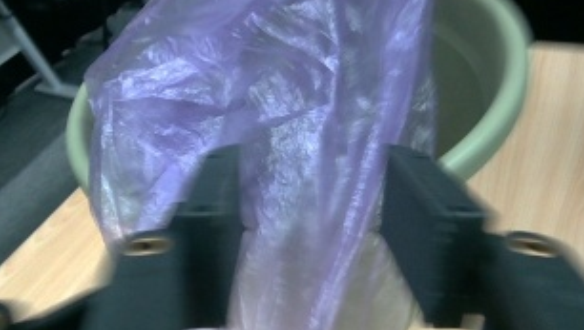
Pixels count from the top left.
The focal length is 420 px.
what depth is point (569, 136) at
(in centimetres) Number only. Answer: 38.8
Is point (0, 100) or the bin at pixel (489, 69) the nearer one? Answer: bin at pixel (489, 69)
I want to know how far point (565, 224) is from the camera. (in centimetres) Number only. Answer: 32.8
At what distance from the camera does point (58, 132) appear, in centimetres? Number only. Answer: 170.9
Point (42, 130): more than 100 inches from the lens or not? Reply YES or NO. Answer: NO
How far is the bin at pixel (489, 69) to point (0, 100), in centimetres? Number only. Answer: 228.3
